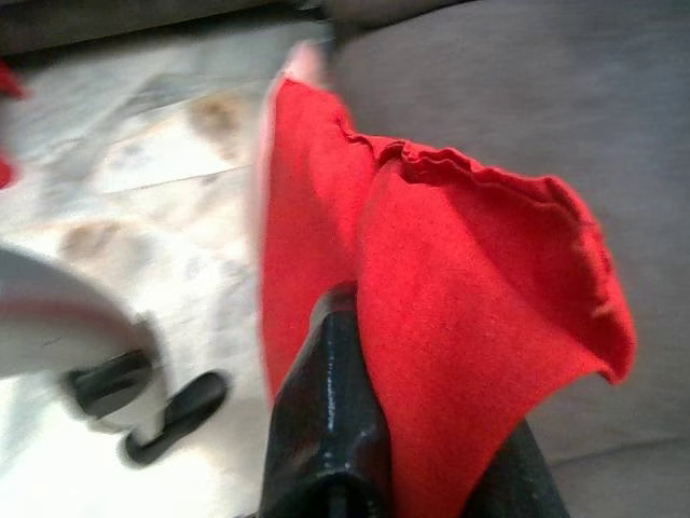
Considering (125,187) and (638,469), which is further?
(125,187)

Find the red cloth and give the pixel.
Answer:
[465, 292]

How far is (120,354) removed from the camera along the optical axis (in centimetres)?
37.9

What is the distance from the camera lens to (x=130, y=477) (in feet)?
2.216

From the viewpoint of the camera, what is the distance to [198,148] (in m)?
0.971

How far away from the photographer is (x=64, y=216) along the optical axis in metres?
0.917

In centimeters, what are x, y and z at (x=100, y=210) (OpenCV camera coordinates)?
(-51.7, -9.0, 91.7)

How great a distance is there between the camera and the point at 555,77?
0.416m

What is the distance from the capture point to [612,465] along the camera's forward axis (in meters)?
0.285

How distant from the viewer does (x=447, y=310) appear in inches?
2.44

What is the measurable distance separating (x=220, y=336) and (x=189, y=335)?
0.189ft

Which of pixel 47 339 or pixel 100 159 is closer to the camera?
pixel 47 339

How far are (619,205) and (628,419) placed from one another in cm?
16.1

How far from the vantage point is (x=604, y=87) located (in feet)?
1.329

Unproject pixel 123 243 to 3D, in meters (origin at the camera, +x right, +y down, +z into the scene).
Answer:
(-0.450, -0.021, 0.880)

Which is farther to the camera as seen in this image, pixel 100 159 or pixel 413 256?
pixel 100 159

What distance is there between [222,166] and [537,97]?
27.66 inches

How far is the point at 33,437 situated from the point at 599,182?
0.880 meters
